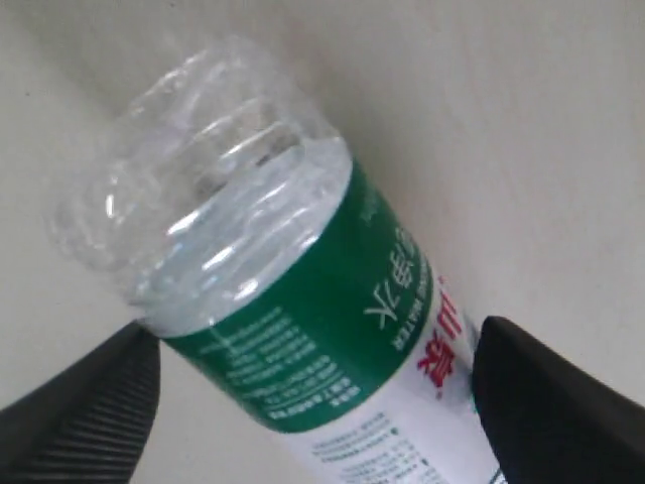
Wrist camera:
**Question:** The bottle — how much sideways and how much up or down to line up?
**Answer:** 0.6 inches to the left and 1.6 inches up in the gripper's frame.

